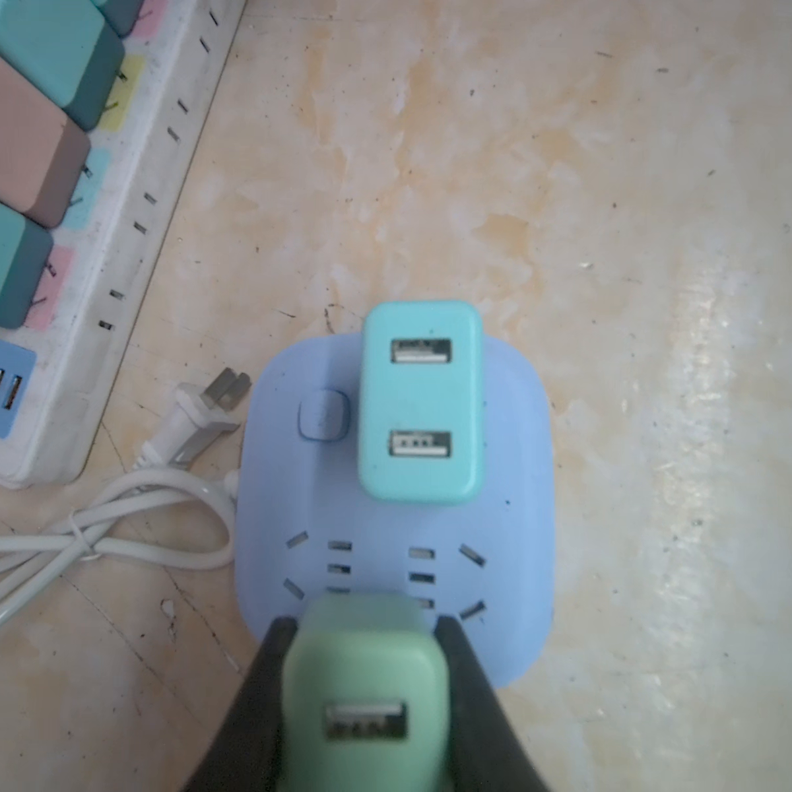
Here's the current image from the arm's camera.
> Can I get the width of the teal plug at <419, 449>? Roughly is fine. Write numbers in words.
one inch
> So how far is the teal plug at <419, 449> from the power strip at <6, 394>? Roughly is fine. Write numbers in words.
seven inches
> How far does the camera sit from the power strip at <6, 394>? Roughly is fine. Write numbers in words.
seven inches
> Find the depth of the teal plug at <419, 449>. Roughly is fine. Write numbers in words.
four inches
